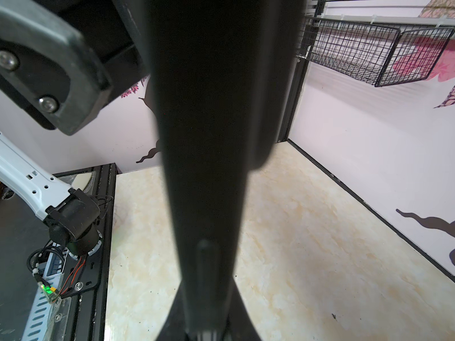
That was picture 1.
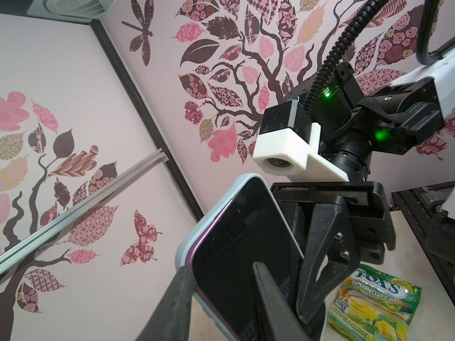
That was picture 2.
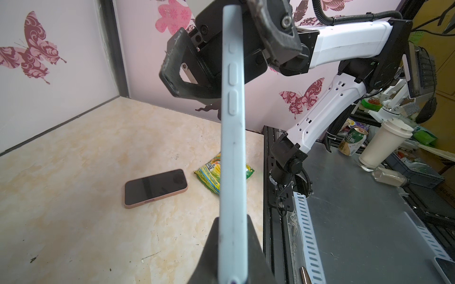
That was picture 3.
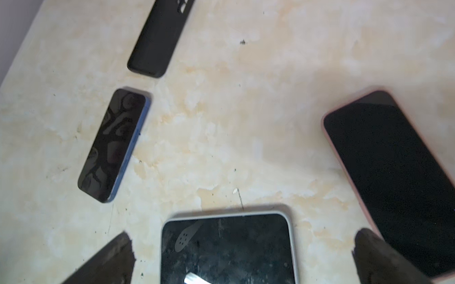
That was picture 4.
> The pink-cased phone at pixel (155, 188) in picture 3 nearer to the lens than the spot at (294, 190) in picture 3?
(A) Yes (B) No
A
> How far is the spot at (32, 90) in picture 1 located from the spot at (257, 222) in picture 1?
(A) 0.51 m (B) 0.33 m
A
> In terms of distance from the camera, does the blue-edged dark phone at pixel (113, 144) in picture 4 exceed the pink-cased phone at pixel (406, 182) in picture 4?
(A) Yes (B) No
A
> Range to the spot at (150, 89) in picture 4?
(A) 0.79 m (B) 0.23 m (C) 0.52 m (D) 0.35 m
D
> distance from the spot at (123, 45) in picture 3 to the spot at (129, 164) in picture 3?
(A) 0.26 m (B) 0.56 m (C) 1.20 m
B
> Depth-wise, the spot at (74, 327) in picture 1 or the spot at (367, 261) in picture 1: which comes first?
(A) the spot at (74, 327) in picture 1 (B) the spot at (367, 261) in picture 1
A
